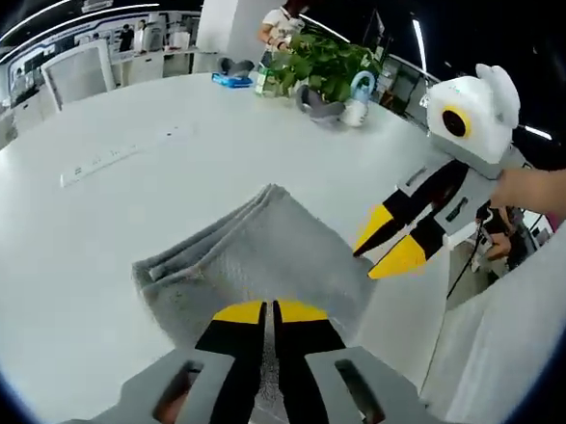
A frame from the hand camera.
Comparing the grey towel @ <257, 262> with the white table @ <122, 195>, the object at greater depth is the white table.
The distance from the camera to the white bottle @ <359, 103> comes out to 57 cm.
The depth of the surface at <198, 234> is 18 cm.
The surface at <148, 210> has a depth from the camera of 22 cm.
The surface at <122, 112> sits 38 cm from the camera.
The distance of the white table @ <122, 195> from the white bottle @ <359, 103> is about 68 cm.
